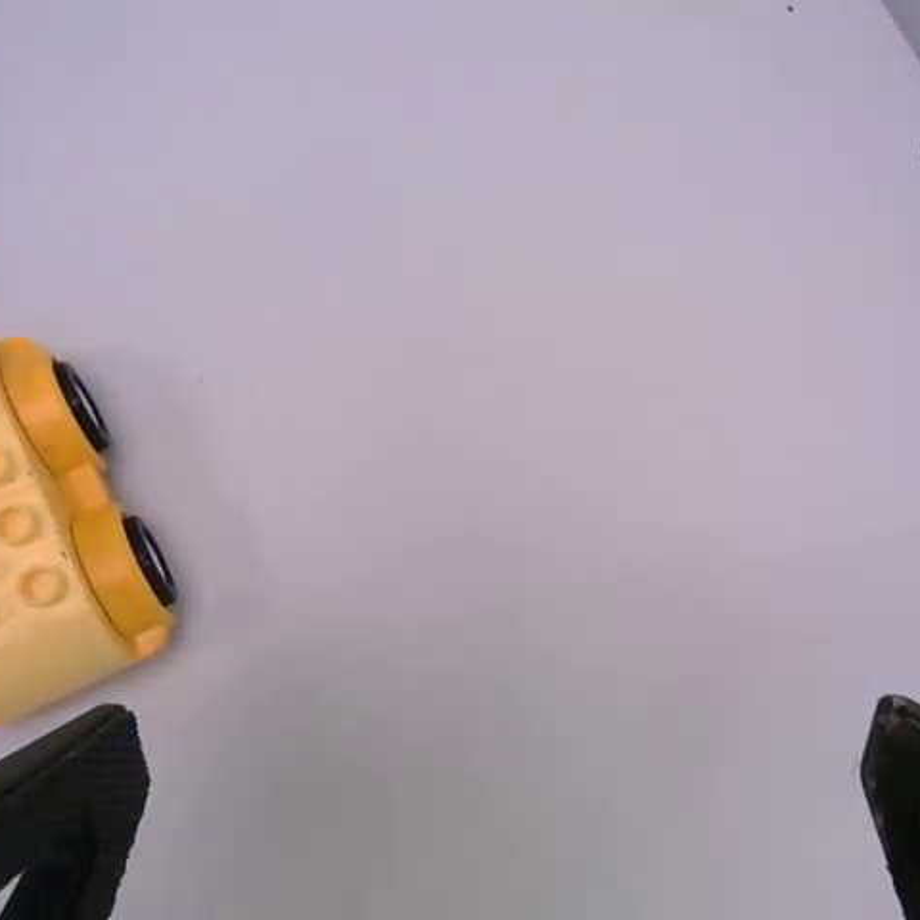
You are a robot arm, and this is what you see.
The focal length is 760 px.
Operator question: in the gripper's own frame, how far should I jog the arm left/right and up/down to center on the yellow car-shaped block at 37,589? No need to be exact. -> 11cm left and 3cm down
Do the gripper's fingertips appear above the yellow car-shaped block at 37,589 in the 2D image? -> no
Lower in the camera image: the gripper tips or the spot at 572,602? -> the gripper tips
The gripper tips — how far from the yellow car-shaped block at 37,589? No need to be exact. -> 13cm
